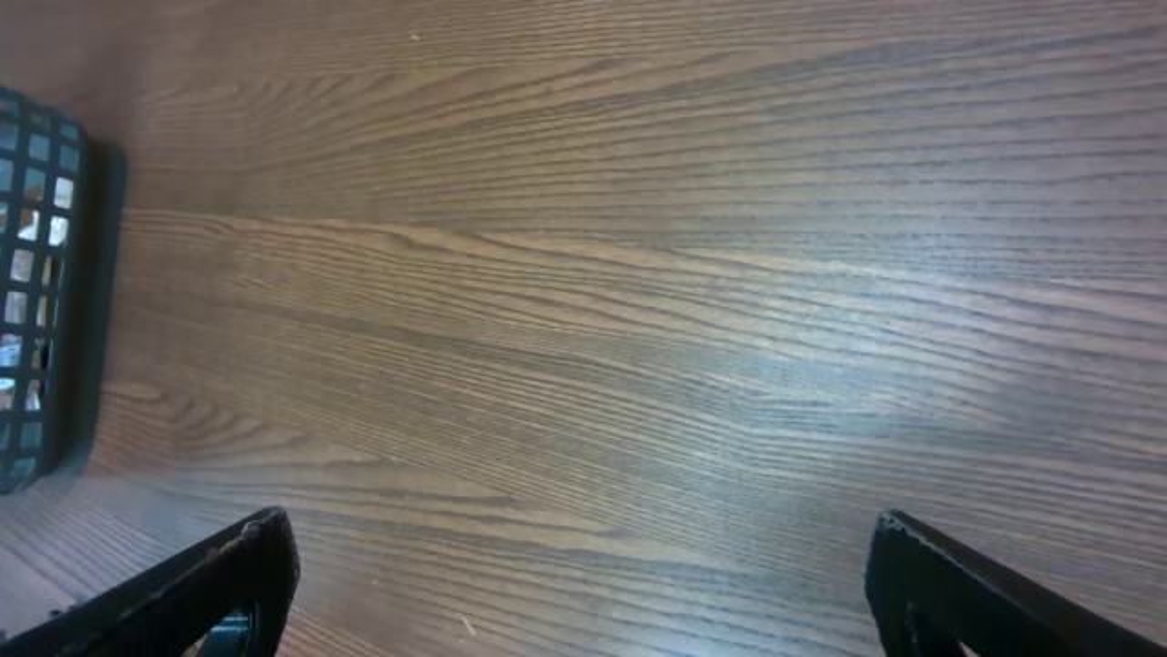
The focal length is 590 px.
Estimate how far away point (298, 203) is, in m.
0.480
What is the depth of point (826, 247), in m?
0.310
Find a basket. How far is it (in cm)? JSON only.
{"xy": [62, 172], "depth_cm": 52.9}
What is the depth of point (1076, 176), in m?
0.269
